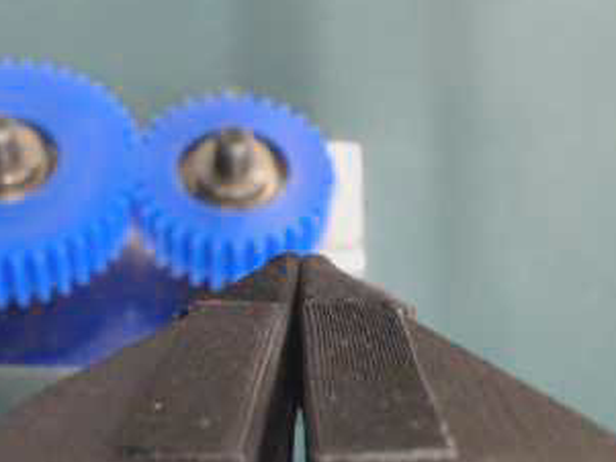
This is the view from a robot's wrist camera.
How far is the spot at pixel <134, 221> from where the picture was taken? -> Approximately 399 millimeters.
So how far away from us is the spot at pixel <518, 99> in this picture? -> Approximately 515 millimeters.
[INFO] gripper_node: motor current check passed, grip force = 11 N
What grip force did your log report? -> The log reported a grip force of 11 N.
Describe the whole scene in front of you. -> Two bright blue gears are mounted on metal shafts at the left, with their toothed edges meeting. Below them are a dark blue part and a white piece, all against a plain grey-green background. Two dark gripper fingers, held close together, reach up from the bottom of the view.
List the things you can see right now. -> Two blue gears, metal shafts, gripper fingers, blue and white base parts, grey-green surface
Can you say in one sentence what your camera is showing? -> Two blue toothed gears sit side by side on metal shafts, with dark gripper fingers in front of them.
